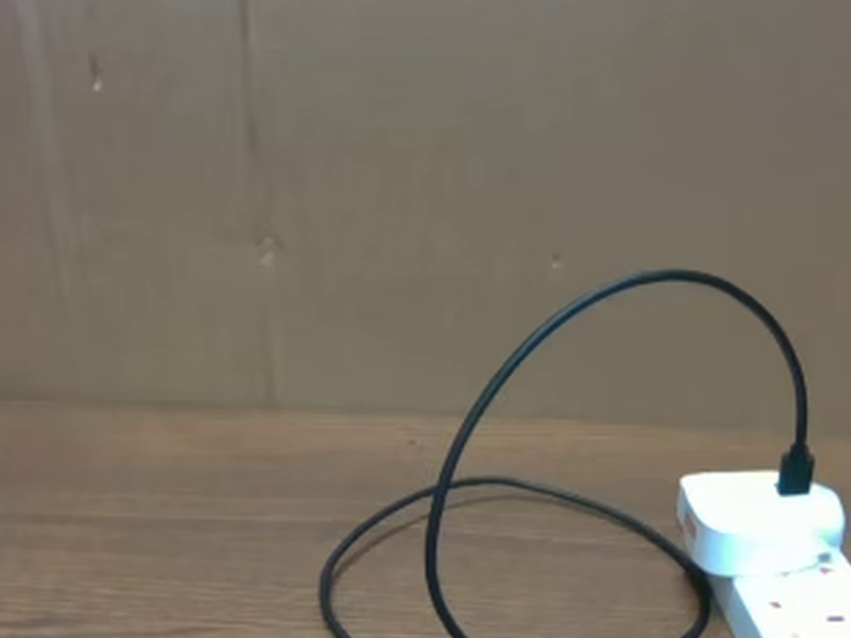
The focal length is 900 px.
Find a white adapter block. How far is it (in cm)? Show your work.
Position in the image: (755, 528)
Edges: (681, 524), (844, 524)
Span in pixels = 844 - 681 = 163 px
Real span ~ 7.1 cm
Depth = focal length * real span / span in pixels = 900 * 7.1 / 163 = 39.2 cm
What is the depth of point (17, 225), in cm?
60.5
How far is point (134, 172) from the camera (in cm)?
58.1
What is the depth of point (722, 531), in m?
0.398
